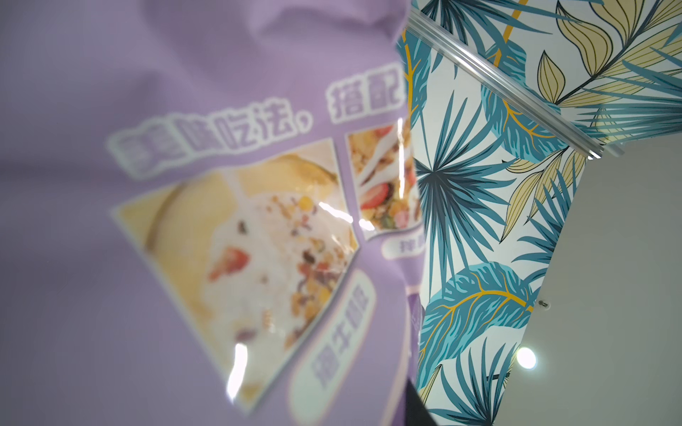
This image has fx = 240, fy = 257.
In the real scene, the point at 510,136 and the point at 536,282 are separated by 43.7 cm, point to point.
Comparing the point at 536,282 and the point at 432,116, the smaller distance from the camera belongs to the point at 432,116.
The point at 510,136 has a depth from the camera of 70.8 cm.
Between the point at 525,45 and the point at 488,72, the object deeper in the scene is the point at 488,72.
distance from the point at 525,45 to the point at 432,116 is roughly 24.1 cm
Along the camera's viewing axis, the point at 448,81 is 65.1 cm out.
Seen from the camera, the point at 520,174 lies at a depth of 72.2 cm.
